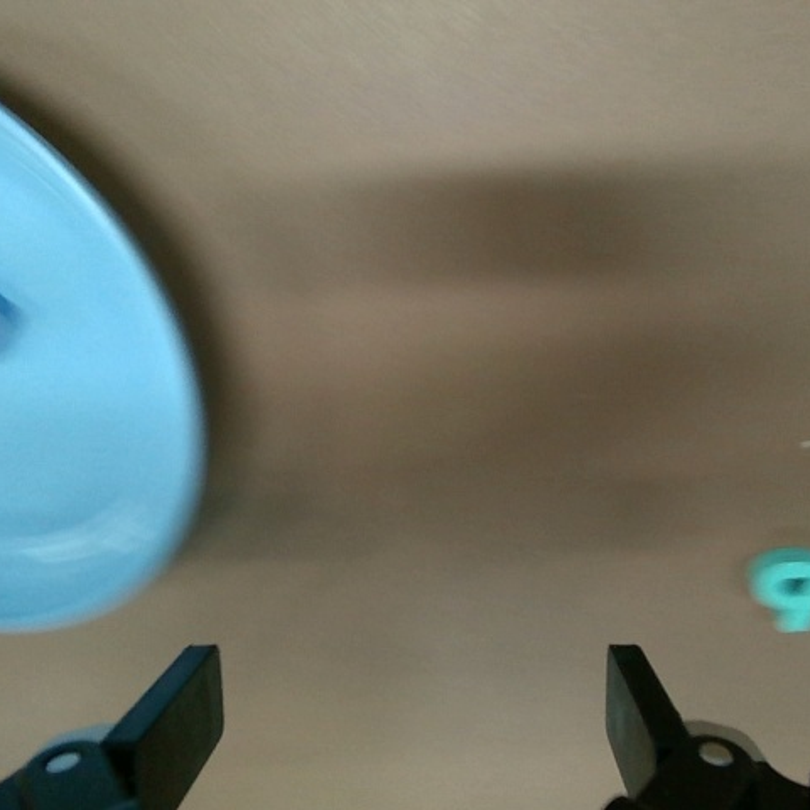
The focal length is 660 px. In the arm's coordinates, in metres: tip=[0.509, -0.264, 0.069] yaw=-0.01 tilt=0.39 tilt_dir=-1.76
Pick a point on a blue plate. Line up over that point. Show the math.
Blue plate: pixel (59, 426)
Where the gripper would land: (441, 496)
Error right in the image ~ -0.126 m
Error up in the image ~ 0.031 m
Image right, in the arm's axes = (cos(yaw), sin(yaw)) = (cos(-0.01), sin(-0.01)) = (1.000, -0.010)
Image up, in the arm's axes = (-sin(yaw), cos(yaw)) = (0.010, 1.000)
Move = error right * image right + error up * image up = -0.126 * (1.000, -0.010) + 0.031 * (0.010, 1.000) = (-0.126, 0.032) m
Target = tip + move = (0.509, -0.264) + (-0.126, 0.032) = (0.383, -0.232) m
Distance to move = sqrt((-0.126)**2 + 0.032**2) = 0.130 m
Lined up before the move (within 0.02 m)? 0.130 >= 0.02, so no
